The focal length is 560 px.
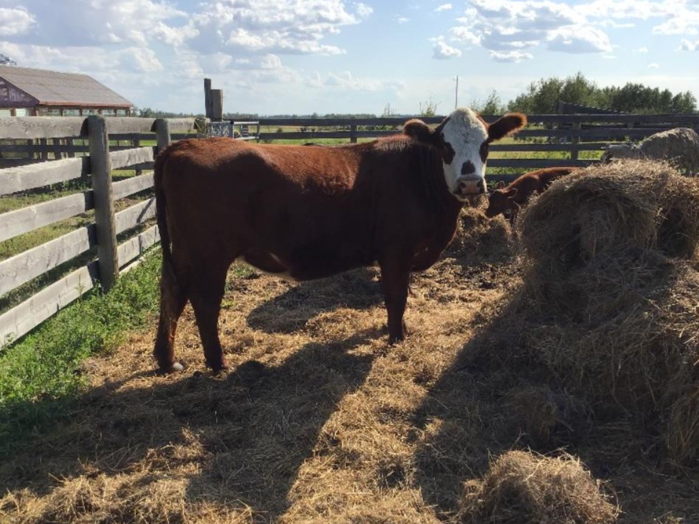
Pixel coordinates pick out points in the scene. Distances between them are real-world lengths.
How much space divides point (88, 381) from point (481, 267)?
5.32 meters

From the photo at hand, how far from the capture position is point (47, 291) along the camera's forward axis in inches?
215

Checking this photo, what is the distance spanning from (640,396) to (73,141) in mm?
24508

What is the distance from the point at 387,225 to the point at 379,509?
9.37 feet

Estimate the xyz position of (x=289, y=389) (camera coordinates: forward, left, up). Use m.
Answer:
(4.55, 0.49, -1.04)

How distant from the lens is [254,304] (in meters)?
6.73

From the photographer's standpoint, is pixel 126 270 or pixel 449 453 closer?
pixel 449 453

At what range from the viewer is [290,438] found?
3.82m

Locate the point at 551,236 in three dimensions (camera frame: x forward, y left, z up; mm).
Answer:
(5188, -1856, 239)

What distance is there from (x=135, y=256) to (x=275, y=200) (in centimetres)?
364

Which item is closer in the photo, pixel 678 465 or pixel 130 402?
pixel 678 465

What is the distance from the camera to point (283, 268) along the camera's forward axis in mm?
5118

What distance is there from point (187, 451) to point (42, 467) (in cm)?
88

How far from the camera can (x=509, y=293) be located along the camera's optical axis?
18.6 feet

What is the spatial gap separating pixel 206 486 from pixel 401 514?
3.74ft

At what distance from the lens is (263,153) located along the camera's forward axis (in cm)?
486

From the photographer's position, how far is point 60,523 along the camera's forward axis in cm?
302

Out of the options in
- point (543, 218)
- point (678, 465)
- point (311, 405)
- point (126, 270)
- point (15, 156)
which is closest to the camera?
point (678, 465)

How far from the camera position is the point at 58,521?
3.03m

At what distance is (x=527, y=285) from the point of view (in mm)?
5277

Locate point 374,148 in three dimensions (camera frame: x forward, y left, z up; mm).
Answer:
(5712, -255, 1159)

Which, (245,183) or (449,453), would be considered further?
(245,183)

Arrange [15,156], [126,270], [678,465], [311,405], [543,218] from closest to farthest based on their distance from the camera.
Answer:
[678,465]
[311,405]
[543,218]
[126,270]
[15,156]
